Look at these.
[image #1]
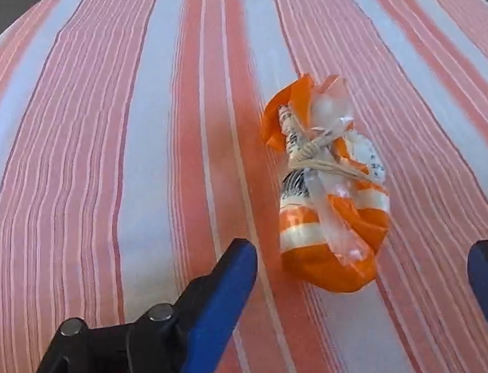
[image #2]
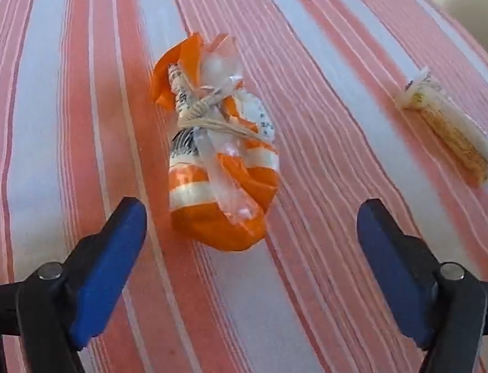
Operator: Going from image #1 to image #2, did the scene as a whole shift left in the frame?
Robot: Yes.
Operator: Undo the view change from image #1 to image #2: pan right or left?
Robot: Left.
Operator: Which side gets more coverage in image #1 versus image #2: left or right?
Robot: Left.
